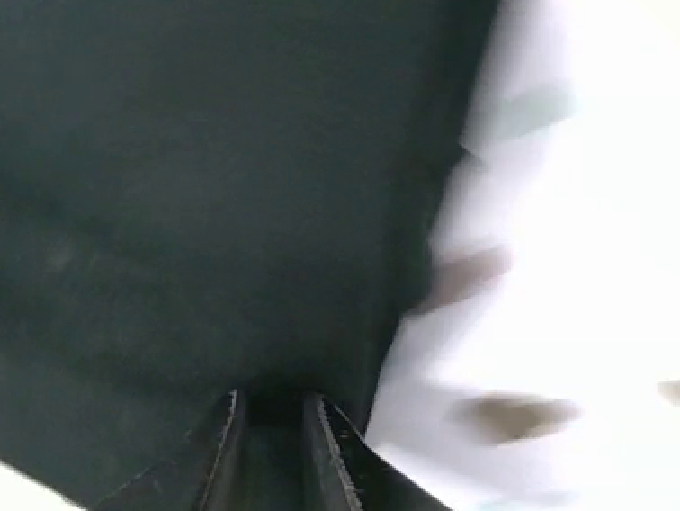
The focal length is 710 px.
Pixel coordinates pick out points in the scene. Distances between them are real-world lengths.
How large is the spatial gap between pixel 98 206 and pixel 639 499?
12.8cm

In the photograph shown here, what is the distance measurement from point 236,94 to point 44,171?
0.182ft

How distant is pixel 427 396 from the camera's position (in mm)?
144

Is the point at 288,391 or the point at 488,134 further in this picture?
the point at 288,391

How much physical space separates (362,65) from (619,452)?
0.278ft

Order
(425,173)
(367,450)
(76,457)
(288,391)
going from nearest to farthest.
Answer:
1. (367,450)
2. (425,173)
3. (288,391)
4. (76,457)

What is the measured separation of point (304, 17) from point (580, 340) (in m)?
0.076

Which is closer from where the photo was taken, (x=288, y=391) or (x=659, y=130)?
(x=659, y=130)

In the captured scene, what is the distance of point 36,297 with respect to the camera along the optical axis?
17.5 cm

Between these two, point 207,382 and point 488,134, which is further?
point 207,382

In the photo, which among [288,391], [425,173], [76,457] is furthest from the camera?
[76,457]

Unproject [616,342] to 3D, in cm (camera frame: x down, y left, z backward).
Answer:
(1.6, -4.8, -12.7)

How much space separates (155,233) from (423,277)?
6.0 centimetres

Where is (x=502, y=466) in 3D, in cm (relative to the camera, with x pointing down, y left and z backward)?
(4.3, -3.3, -14.2)

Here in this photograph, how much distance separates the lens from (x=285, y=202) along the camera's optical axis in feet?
0.462

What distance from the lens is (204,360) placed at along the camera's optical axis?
15.9 cm

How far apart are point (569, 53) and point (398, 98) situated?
1.11 inches

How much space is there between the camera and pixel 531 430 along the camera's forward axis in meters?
0.138

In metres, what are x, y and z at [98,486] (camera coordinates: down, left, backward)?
(0.064, 0.067, -0.186)

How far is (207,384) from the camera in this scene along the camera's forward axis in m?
0.161

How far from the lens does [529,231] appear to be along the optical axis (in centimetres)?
12.7

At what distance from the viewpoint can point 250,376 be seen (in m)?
0.155

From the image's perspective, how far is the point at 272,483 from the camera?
0.153 metres
